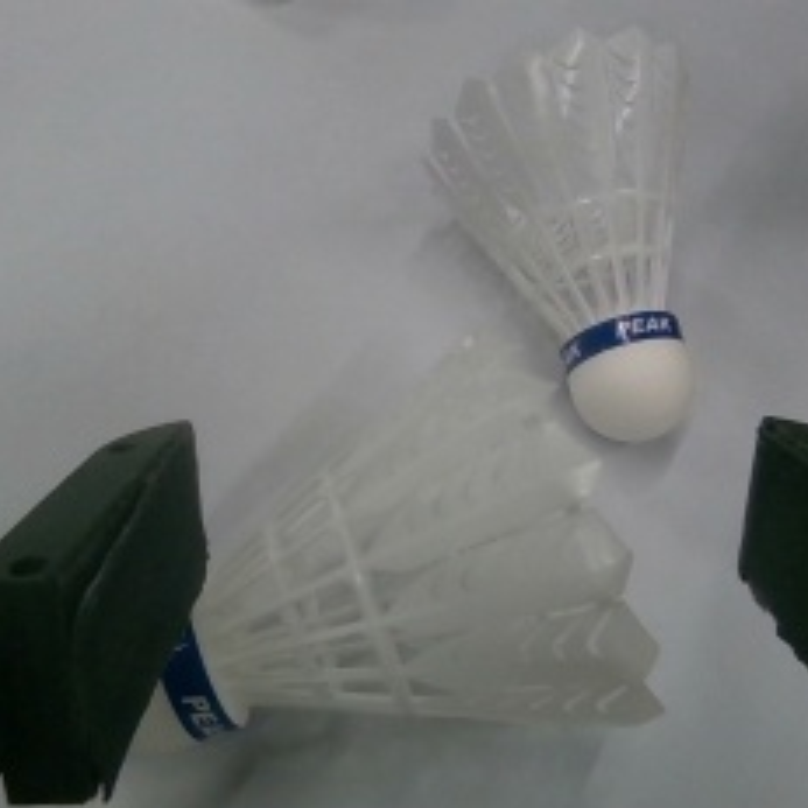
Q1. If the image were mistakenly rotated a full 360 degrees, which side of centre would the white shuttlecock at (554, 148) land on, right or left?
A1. right

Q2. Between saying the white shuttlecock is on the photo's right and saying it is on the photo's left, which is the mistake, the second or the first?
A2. the second

